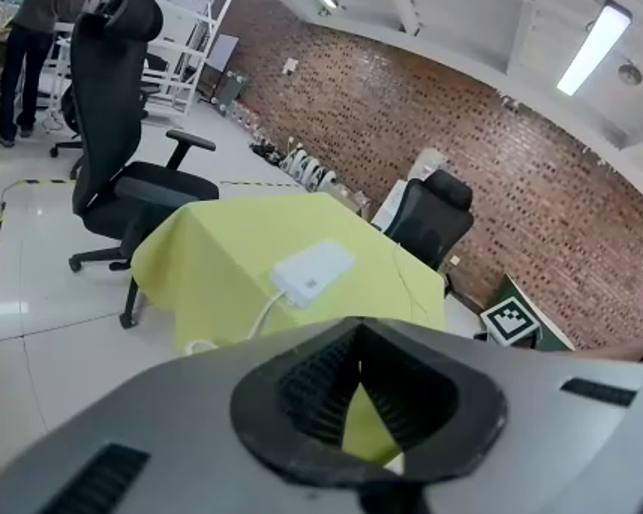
1. Does the spot at pixel [466, 110] fall at a range of less than 1 metre from the camera? Write 1 for yes and 0 for no.
0
2. distance from the spot at pixel [195, 53] to the spot at pixel [284, 209]?
2.91 metres
3. Is the spot at pixel [284, 209] set back farther from the camera than the spot at pixel [195, 53]? Write 1 for yes and 0 for no.
0
4. What's the range from the camera to the spot at pixel [218, 267]?
0.43 metres
